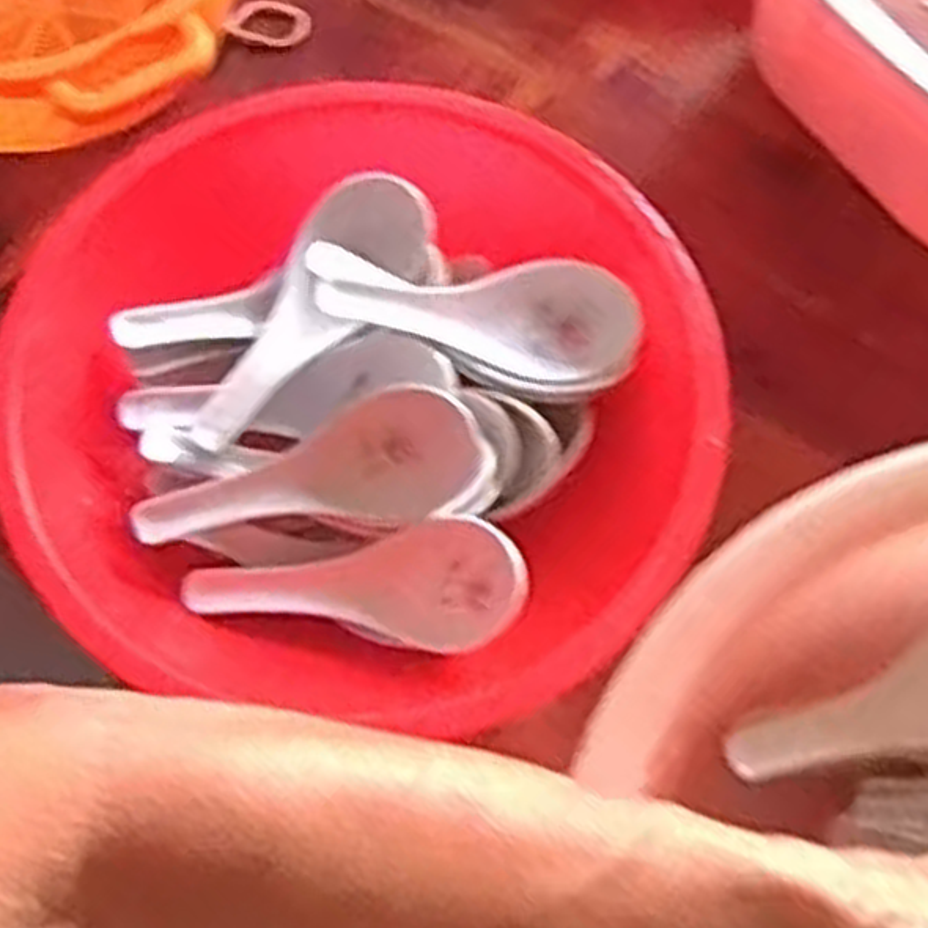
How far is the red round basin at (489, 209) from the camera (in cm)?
47.3
